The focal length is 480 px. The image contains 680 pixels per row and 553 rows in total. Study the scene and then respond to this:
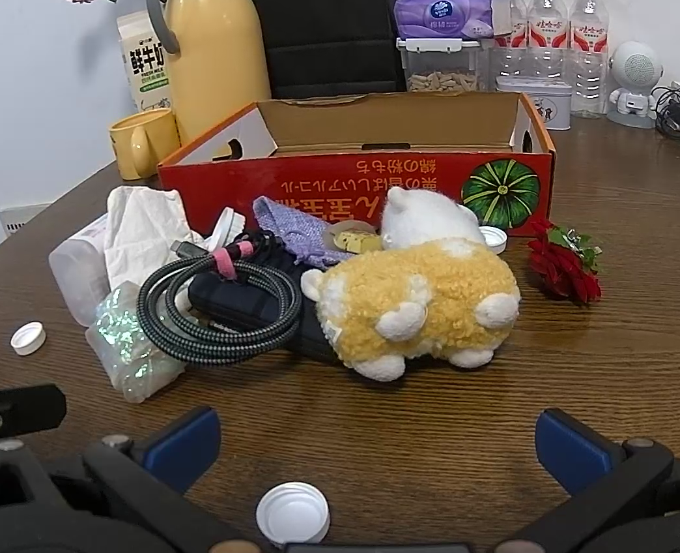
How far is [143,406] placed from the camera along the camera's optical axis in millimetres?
260

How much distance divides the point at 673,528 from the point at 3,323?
47.2cm

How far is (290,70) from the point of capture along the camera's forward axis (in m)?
0.693

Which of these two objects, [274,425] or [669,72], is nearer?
[274,425]

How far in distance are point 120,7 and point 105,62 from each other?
128mm

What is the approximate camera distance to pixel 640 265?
0.314m

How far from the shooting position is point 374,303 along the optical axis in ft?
0.694

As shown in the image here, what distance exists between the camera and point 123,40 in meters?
0.641

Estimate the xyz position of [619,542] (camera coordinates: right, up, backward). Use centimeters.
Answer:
(3.7, -3.6, -5.0)

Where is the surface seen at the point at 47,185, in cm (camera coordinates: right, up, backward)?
(-78.3, 24.7, -111.0)

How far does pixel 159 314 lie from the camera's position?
0.253 metres

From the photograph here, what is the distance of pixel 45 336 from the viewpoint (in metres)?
0.331

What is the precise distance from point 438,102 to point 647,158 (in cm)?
27.0

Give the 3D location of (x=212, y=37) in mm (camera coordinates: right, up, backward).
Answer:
(-168, 305, -553)

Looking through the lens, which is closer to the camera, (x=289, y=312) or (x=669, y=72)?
(x=289, y=312)

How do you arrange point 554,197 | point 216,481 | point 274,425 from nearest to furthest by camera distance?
1. point 216,481
2. point 274,425
3. point 554,197

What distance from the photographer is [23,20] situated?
2.825 feet

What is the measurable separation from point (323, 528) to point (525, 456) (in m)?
0.097

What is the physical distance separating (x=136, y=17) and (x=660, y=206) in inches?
30.60

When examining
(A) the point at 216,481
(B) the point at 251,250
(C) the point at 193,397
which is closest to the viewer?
(A) the point at 216,481

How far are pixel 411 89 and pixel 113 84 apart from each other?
0.661 metres

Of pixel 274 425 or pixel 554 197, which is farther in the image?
pixel 554 197

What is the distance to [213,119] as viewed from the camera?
0.609 meters
